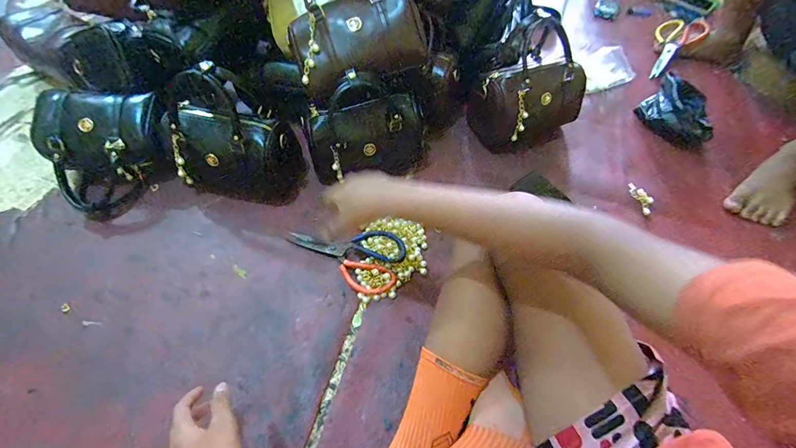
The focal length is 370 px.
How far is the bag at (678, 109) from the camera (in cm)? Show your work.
Opposite edges: (655, 92), (710, 140)
Physical size ≈ 16.8 cm
Apparent size = √((710 - 655)² + (140 - 92)²) = 73 px
Distance from the camera = focal length × physical size / apparent size = 370 × 16.8 / 73 = 85.2 cm
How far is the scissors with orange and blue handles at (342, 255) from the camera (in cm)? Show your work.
Opposite edges: (291, 242), (401, 240)
Physical size ≈ 19.8 cm
Apparent size = √((401 - 291)² + (242 - 240)²) = 110 px
Distance from the camera = focal length × physical size / apparent size = 370 × 19.8 / 110 = 66.6 cm
